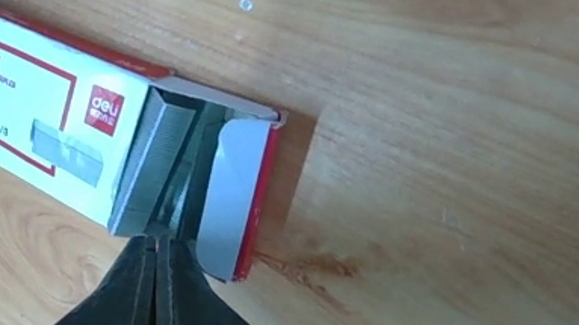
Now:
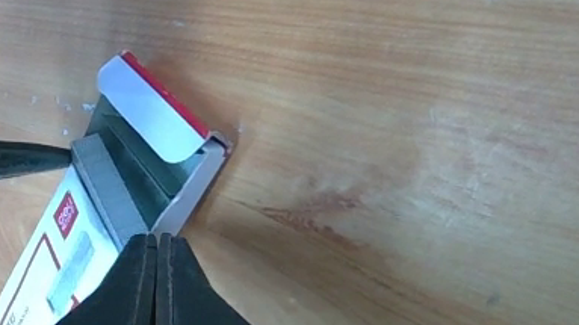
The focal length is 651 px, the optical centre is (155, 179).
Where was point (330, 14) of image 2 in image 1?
[360, 88]
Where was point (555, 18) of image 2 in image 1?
out of view
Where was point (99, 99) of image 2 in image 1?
hidden
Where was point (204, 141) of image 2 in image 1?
moved
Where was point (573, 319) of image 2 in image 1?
out of view
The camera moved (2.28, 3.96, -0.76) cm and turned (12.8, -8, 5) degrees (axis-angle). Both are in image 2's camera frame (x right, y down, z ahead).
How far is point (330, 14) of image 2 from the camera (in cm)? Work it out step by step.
Match in image 1: (360, 88)
Lens distortion: small
Without the rotation = (360, 88) rotated by (-12.8, 8, -5) degrees = (460, 211)
Shift in y = 211 - 14 = 197 px
Pixels from centre = 211 - 179 = 32 px
Depth = (focal length * move down - pixels from centre * move ahead) / shift = (651 * 3.96 - 32 * (-0.76)) / 197 = (2577.96 - (-24.32)) / 197 = 2602.28 / 197 = 13.2 cm
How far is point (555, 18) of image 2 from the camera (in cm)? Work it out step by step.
Match in image 1: out of view, so can't triangulate
Depth ~ 10.5 cm
